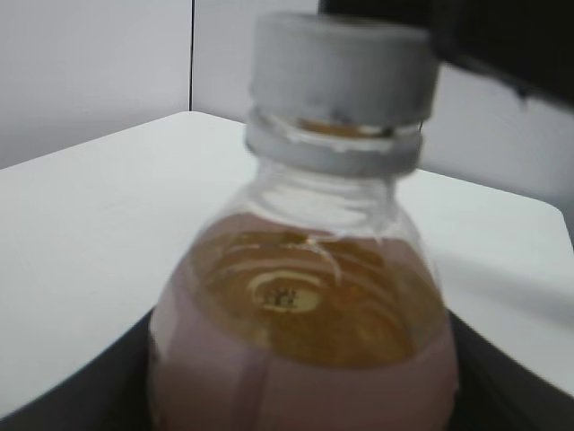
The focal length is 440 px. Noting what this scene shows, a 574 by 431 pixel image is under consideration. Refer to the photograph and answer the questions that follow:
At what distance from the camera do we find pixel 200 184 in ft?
1.609

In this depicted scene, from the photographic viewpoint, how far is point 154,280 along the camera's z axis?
0.329m

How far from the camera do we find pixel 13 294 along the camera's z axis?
297 millimetres

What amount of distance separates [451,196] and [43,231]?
0.448 metres

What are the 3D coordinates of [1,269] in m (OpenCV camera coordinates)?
(-0.204, 0.049, 0.317)

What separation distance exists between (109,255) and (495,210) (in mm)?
430

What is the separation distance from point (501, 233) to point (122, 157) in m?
0.439

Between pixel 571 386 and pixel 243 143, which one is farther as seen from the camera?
pixel 243 143

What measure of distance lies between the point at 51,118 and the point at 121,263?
0.323m

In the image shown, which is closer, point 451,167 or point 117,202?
point 117,202

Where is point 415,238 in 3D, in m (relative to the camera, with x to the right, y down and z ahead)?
(0.124, 0.036, 0.427)

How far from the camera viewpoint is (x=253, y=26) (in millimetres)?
654

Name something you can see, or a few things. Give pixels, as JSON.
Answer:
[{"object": "bottle", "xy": [305, 340]}]

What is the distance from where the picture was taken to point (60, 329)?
27.4cm

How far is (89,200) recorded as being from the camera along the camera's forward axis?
42.6 centimetres

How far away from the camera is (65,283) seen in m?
0.314

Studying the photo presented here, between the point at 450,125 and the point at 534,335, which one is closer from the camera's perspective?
the point at 534,335

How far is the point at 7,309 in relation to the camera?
0.931 feet
